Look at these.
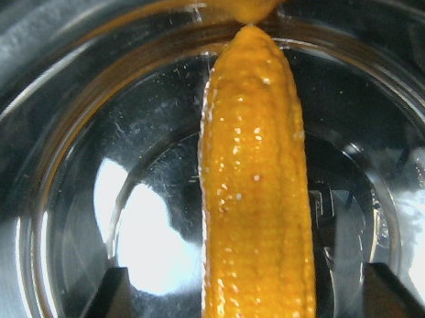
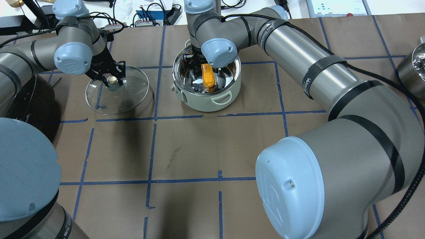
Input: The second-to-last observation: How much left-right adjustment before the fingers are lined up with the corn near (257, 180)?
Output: 4 mm to the right
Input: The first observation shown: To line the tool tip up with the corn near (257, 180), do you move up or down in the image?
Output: up
